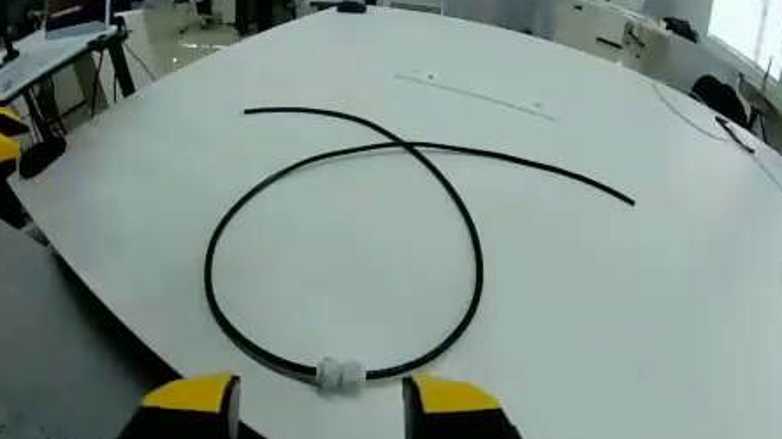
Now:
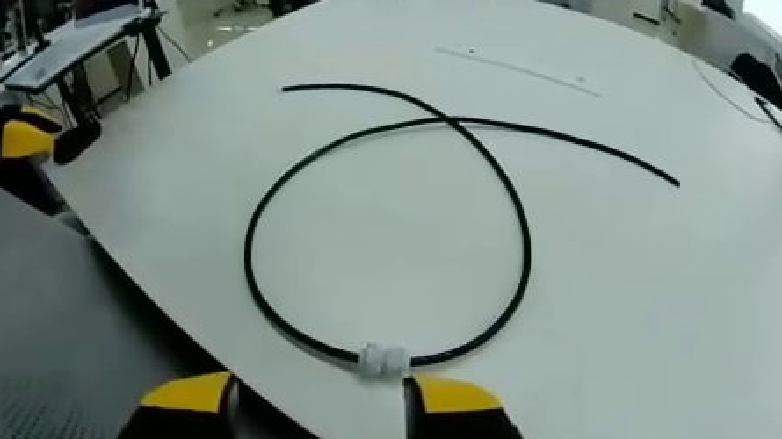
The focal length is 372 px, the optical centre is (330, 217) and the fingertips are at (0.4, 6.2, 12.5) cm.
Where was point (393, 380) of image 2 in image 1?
[352, 392]
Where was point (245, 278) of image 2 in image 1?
[205, 295]
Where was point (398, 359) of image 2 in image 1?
[354, 372]
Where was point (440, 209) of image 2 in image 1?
[394, 231]
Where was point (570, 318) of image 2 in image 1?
[523, 333]
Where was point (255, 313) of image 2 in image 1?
[215, 329]
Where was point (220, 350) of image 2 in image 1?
[182, 365]
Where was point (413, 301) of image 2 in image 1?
[368, 317]
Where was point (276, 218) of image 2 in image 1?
[236, 238]
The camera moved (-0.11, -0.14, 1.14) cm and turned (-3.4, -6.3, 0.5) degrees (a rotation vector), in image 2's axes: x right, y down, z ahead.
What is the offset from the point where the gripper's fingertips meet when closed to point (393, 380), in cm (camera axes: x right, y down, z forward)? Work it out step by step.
Match in image 1: (352, 392)
Lens distortion: too large to triangulate
Depth by eye ≈ 22.2 cm
Right of the camera ≈ 4.1 cm
Down from the camera ≈ 10.6 cm
Offset = (right, down, depth) − fingertips = (4.1, 10.6, 22.2) − (0.4, 6.2, 12.5) = (3.7, 4.4, 9.7) cm
Is that point where the fingertips would close? no
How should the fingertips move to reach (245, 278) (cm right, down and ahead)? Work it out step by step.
Match in image 1: (205, 295)
Lens distortion: small
Corrected for the turn = (205, 295) rotated by (3.4, 6.3, -0.5) degrees = (251, 271)
Shift in y = 271 − 278 = -7 px, too small to triangulate
Depth by eye ≈ 29.7 cm
Right of the camera ≈ -7.0 cm
Down from the camera ≈ 5.0 cm
Offset = (right, down, depth) − fingertips = (-7.0, 5.0, 29.7) − (0.4, 6.2, 12.5) = (-7.4, -1.2, 17.2) cm
Is that point where the fingertips would close? no
